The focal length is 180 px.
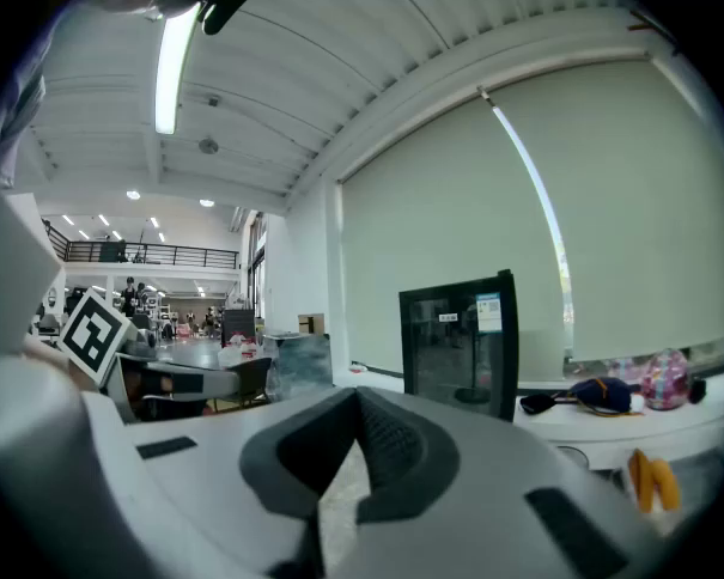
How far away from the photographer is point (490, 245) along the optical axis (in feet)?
3.23

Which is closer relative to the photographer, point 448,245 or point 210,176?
point 448,245

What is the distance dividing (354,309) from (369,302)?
207 mm

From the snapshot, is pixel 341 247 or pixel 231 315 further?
pixel 231 315

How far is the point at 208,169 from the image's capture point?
65.90 inches

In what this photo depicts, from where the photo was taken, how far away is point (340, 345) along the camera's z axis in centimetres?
176.3

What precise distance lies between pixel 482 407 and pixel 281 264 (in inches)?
114.74

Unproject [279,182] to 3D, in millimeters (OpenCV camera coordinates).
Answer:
(-1207, -1591, 2316)

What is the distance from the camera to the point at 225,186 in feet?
6.60

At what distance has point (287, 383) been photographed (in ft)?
4.39

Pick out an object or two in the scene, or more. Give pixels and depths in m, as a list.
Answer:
- fridge [461, 343]: 0.508 m

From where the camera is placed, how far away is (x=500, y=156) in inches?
34.63

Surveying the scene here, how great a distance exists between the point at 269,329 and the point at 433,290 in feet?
10.50

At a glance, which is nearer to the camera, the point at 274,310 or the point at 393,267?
the point at 393,267

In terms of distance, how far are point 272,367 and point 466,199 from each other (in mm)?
2038

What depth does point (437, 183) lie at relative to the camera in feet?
4.03

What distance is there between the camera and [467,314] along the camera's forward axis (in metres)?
0.50

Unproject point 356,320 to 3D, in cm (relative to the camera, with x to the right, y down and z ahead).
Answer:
(-5.9, 30.6, 178.7)
